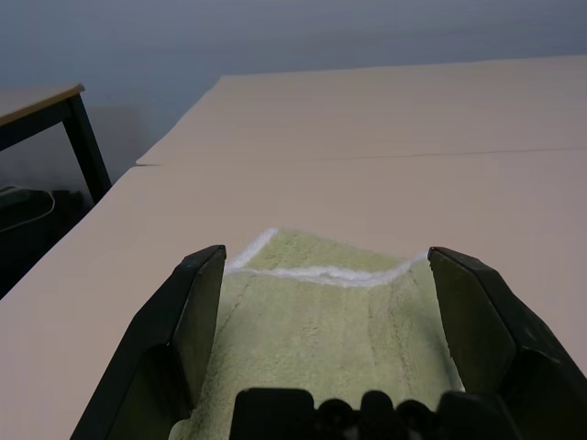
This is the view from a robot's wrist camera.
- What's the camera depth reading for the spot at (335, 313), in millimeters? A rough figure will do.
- Measured from the camera, the spot at (335, 313) is 168 mm away.
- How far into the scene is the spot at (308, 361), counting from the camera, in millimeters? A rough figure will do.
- The range from the camera to the spot at (308, 361) is 147 mm.
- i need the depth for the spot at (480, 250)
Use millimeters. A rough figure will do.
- The spot at (480, 250) has a depth from the camera of 219 mm.
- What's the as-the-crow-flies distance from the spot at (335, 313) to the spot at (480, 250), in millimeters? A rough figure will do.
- From the spot at (335, 313) to the spot at (480, 250) it is 109 mm.
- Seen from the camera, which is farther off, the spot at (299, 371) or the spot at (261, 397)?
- Measured from the camera, the farther of the spot at (299, 371) and the spot at (261, 397) is the spot at (299, 371).
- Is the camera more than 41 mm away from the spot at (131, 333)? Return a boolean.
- true
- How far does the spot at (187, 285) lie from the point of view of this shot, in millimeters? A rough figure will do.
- The camera sees the spot at (187, 285) at a depth of 93 mm.
